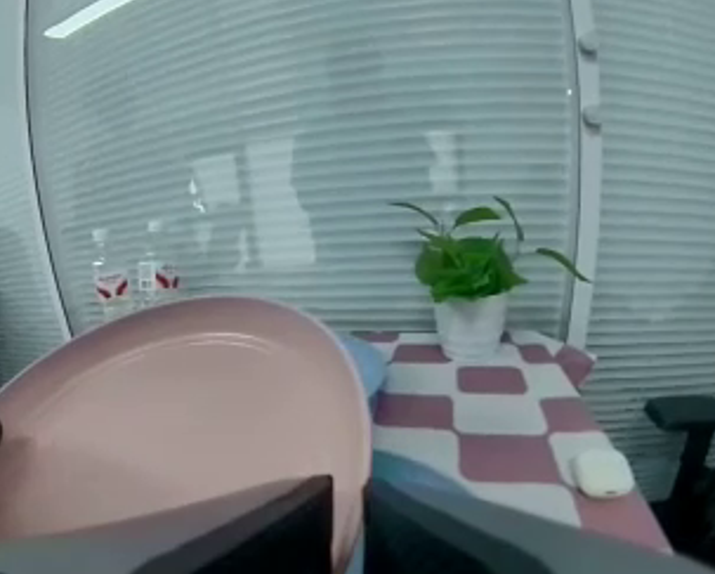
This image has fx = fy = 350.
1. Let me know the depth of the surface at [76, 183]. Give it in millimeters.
~640 millimetres
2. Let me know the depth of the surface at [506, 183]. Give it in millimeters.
~514 millimetres
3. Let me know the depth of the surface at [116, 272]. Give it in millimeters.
~556 millimetres
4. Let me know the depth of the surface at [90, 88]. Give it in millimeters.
~572 millimetres
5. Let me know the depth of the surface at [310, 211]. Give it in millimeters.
~582 millimetres
